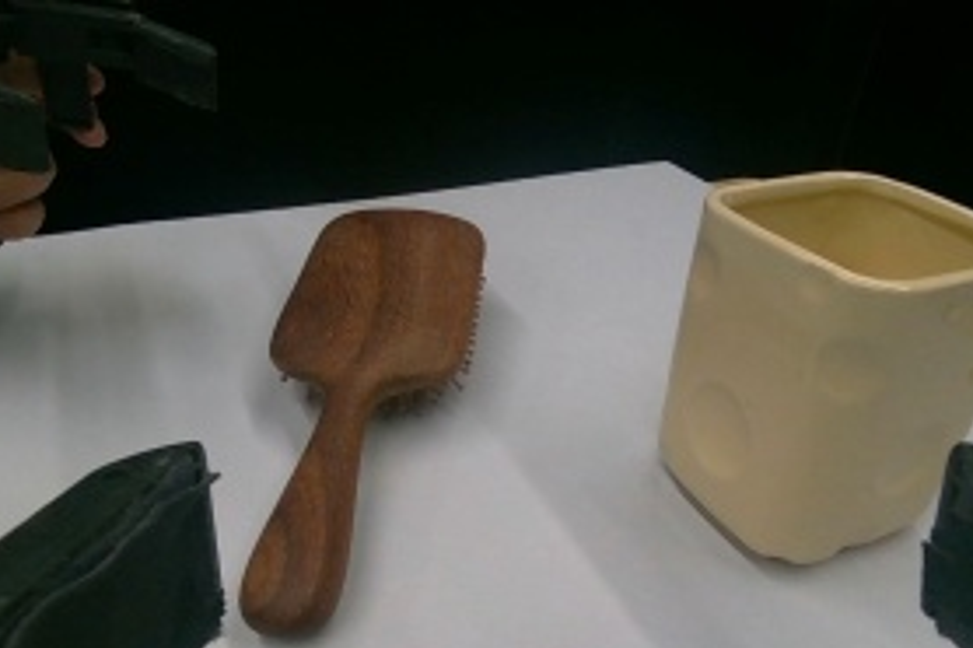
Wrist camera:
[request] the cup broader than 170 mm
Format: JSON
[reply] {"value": false}
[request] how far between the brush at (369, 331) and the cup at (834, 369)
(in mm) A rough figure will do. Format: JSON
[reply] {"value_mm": 176}
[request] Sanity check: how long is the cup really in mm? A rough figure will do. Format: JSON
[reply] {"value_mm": 137}
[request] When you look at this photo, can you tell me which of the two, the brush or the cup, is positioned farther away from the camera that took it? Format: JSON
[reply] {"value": "brush"}
